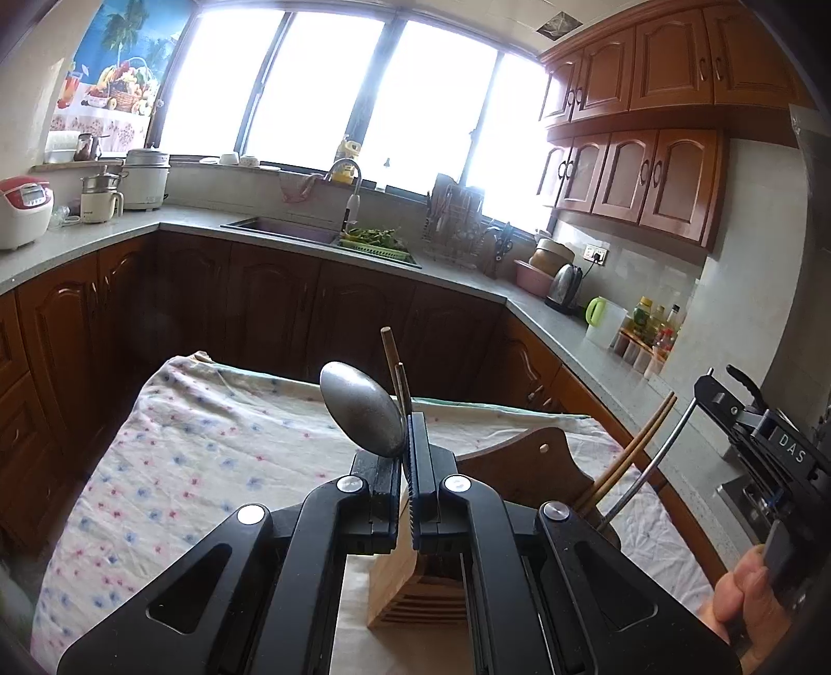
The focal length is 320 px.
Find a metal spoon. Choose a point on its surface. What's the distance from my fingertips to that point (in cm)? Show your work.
Where the fingertips would meet: pixel (399, 424), depth ≈ 13.1 cm
Metal spoon: pixel (362, 408), depth ≈ 9.2 cm
Forward = object depth - fingertip depth = 9.2 - 13.1 = -3.9 cm
Right of the fingertips ≈ -1.1 cm
Down from the fingertips ≈ -1.5 cm
Straight-line distance = sqrt(forward^2 + right^2 + down^2) = sqrt((-3.9)^2 + (-1.1)^2 + (-1.5)^2) = 4.3 cm
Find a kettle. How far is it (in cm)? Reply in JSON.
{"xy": [566, 280], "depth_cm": 128.3}
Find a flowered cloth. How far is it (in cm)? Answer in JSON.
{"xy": [212, 439], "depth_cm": 29.7}
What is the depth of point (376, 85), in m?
1.402
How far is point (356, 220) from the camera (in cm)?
149.4
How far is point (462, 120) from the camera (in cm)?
154.1
